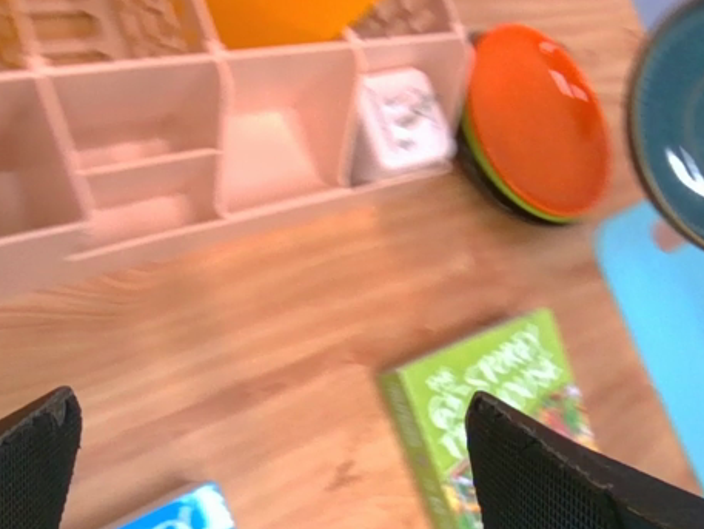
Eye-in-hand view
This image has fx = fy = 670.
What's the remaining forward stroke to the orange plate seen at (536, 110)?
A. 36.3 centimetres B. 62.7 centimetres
A. 36.3 centimetres
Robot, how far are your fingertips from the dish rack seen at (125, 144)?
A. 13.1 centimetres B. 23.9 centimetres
B. 23.9 centimetres
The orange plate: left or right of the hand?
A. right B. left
A. right
